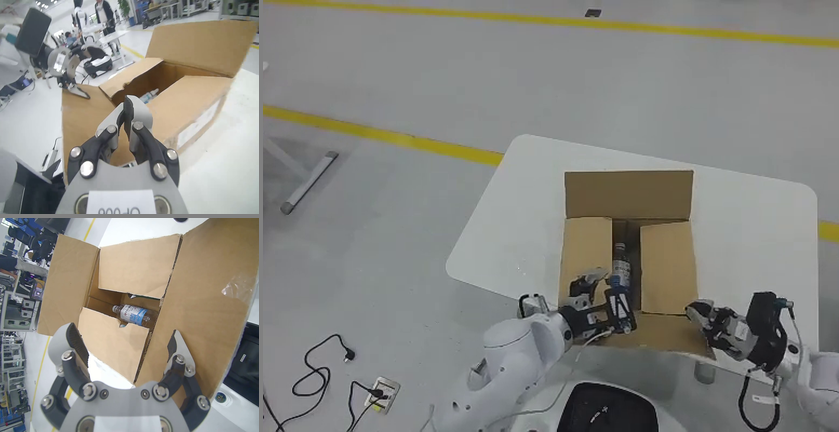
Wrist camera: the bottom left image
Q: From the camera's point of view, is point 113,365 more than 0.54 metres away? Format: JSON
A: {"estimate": false}
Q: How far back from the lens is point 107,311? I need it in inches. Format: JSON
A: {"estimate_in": 15.5}
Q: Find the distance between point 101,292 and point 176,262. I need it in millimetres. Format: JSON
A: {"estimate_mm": 245}
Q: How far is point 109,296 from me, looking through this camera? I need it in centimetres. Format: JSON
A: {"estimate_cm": 37.4}
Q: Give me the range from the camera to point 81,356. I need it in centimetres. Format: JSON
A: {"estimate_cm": 9.1}
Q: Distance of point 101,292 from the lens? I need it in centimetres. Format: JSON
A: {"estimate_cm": 34.1}
